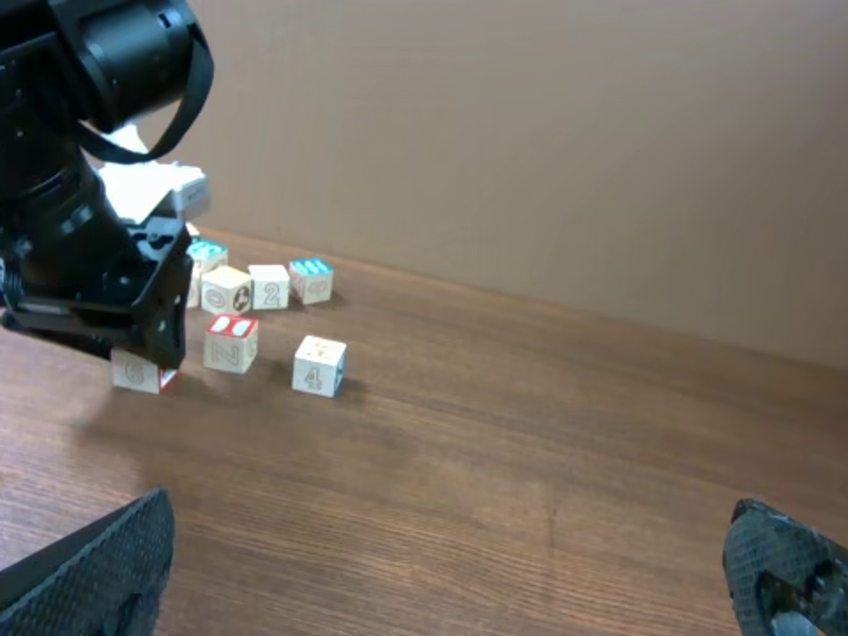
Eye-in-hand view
Input: Left or right of the claw is the cube at pixel column 320, row 355? Tell me briefly.
Output: Going by the photo, left.
Input: Ignoring left-right and up-down, how far ahead of the fingers along the gripper's pointing direction is the cube at pixel column 320, row 355? Use millimeters. A rough figure will do. Answer in a sentence.
Output: The cube at pixel column 320, row 355 is 278 mm ahead.
